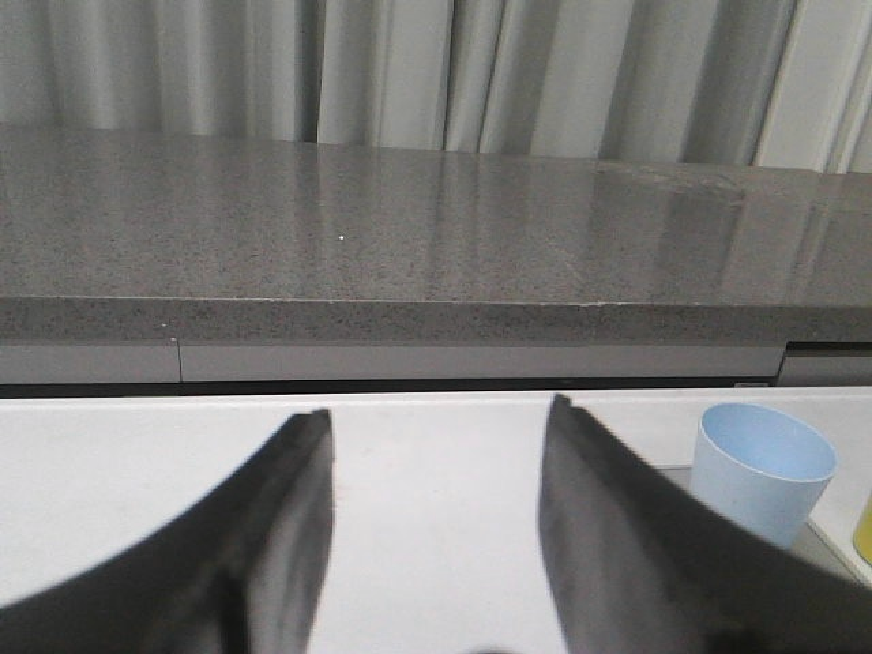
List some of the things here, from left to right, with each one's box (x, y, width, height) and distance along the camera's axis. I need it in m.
1. white curtain: [0, 0, 872, 172], 1.216 m
2. gray tray: [659, 466, 202, 116], 0.434 m
3. light blue cup: [691, 403, 146, 145], 0.420 m

